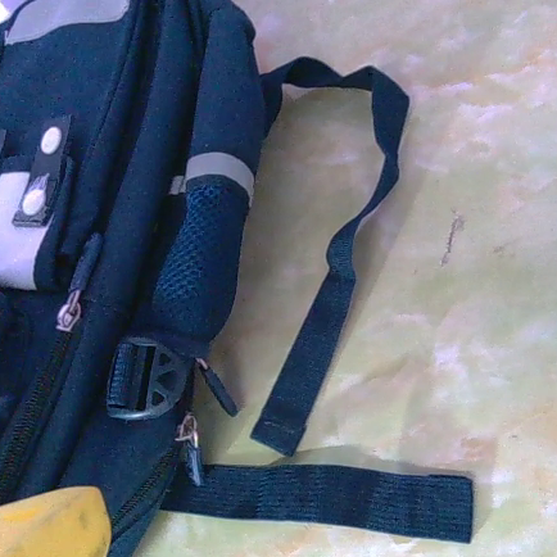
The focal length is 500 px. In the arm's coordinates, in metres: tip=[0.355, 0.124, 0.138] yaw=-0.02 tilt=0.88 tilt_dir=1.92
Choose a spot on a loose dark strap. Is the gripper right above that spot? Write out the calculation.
Loose dark strap: pixel (333, 490)
Where the gripper would land: (471, 501)
Offset right in the picture ≈ -0.060 m
Offset up in the picture ≈ 0.006 m
Picture right, in the arm's axes = (cos(yaw), sin(yaw)) = (cos(-0.02), sin(-0.02)) = (1.000, -0.020)
Picture up, in the arm's axes = (-sin(yaw), cos(yaw)) = (0.020, 1.000)
Move = offset right × picture right + offset up × picture up = -0.060 × (1.000, -0.020) + 0.006 × (0.020, 1.000) = (-0.060, 0.007) m
New position = tip + move = (0.355, 0.124) + (-0.060, 0.007) = (0.295, 0.131) m
Distance to move = √((-0.060)² + 0.007²) = 0.060 m
Lined up (within 0.02 m)? 0.060 ≥ 0.02, so no
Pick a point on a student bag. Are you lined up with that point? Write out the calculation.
Student bag: pixel (37, 257)
Where the gripper would land: (471, 501)
Offset right in the picture ≈ -0.162 m
Offset up in the picture ≈ 0.105 m
Picture right, in the arm's axes = (cos(yaw), sin(yaw)) = (cos(-0.02), sin(-0.02)) = (1.000, -0.020)
Picture up, in the arm's axes = (-sin(yaw), cos(yaw)) = (0.020, 1.000)
Move = offset right × picture right + offset up × picture up = -0.162 × (1.000, -0.020) + 0.105 × (0.020, 1.000) = (-0.160, 0.108) m
New position = tip + move = (0.355, 0.124) + (-0.160, 0.108) = (0.195, 0.232) m
Distance to move = √((-0.160)² + 0.108²) = 0.193 m
Lined up (within 0.02 m)? 0.193 ≥ 0.02, so no
